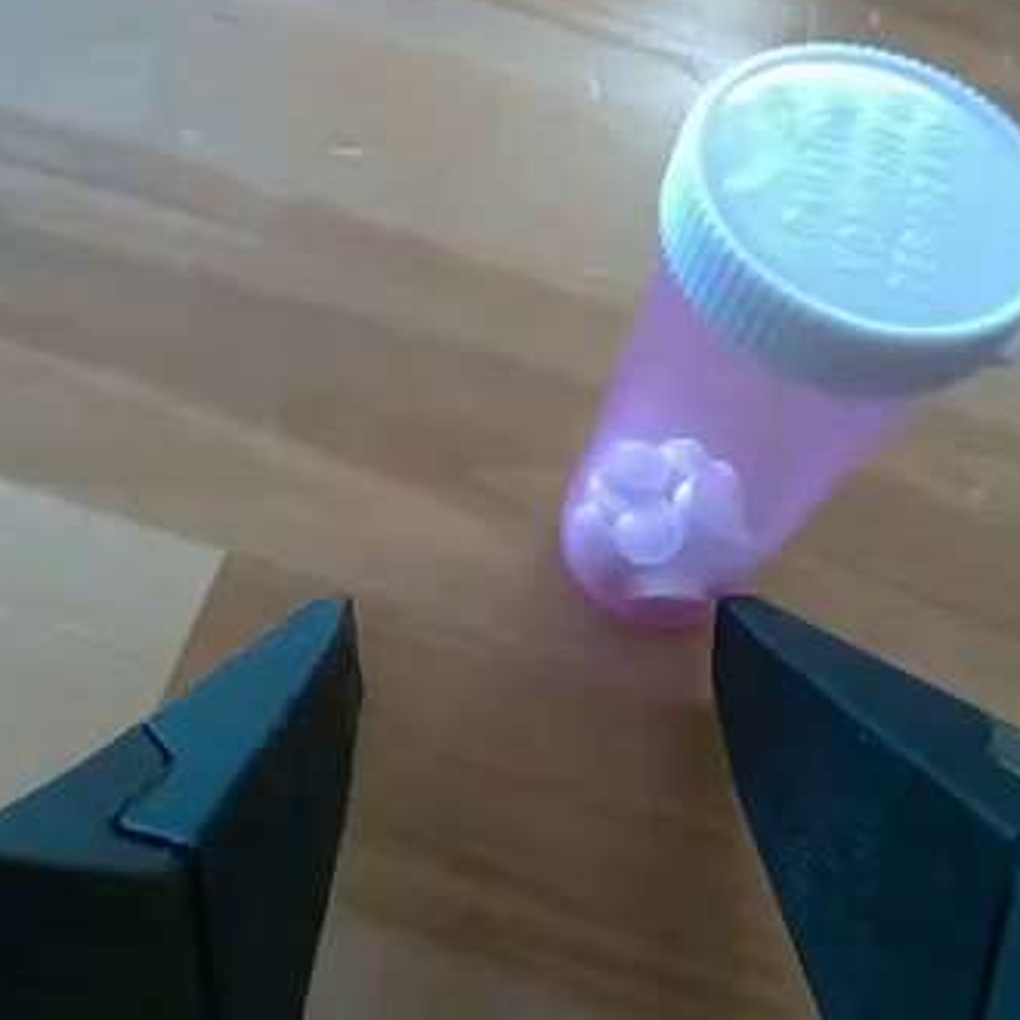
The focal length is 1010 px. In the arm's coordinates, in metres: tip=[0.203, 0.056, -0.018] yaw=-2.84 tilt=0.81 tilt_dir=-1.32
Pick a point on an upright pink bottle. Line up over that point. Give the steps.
Upright pink bottle: pixel (690, 514)
Where the gripper would land: (549, 644)
Offset right in the picture ~ 0.010 m
Offset up in the picture ~ 0.005 m
Picture right, in the arm's axes = (cos(yaw), sin(yaw)) = (cos(-2.84), sin(-2.84)) = (-0.955, -0.297)
Picture up, in the arm's axes = (-sin(yaw), cos(yaw)) = (0.297, -0.955)
Move = offset right * picture right + offset up * picture up = 0.010 * (-0.955, -0.297) + 0.005 * (0.297, -0.955) = (-0.008, -0.008) m
Target = tip + move = (0.203, 0.056) + (-0.008, -0.008) = (0.195, 0.048) m
Length of the move = sqrt((-0.008)**2 + (-0.008)**2) = 0.011 m
Lined up to begin with (within 0.02 m)? 0.011 < 0.02, so yes
